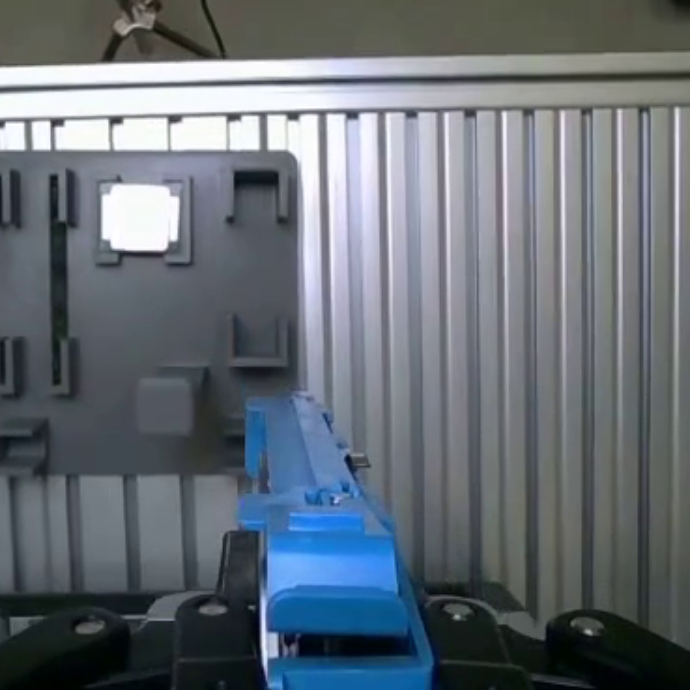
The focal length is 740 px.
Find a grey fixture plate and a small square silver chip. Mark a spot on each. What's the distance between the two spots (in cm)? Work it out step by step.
Grey fixture plate: at (143, 311), depth ≈ 49.1 cm
Small square silver chip: at (139, 217), depth ≈ 48.1 cm
Difference in the image plane ≈ 6.0 cm
Depth difference = 49.1 - 48.1 = 1.0 cm
Distance = √(difference in the image plane² + depth difference²) = √(6.0² + 1.0²) = 6.1 cm
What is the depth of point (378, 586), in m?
0.113
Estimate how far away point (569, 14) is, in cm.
131.7
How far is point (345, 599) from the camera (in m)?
0.111
